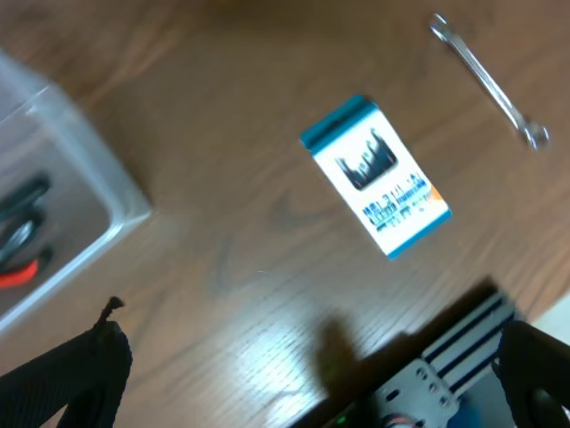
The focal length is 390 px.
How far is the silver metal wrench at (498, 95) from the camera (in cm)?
39.0
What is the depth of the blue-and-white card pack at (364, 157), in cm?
38.0
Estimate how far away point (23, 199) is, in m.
0.369
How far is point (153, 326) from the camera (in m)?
0.389
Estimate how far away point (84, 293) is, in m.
0.385
